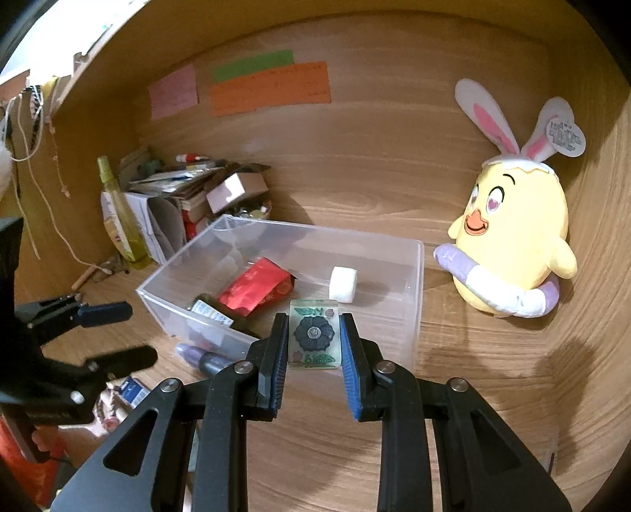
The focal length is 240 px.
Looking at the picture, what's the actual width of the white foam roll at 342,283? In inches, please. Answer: 1.1 inches
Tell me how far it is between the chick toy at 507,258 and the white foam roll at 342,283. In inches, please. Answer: Roughly 6.7 inches.
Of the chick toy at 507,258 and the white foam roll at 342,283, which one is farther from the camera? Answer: The white foam roll sits farther back.
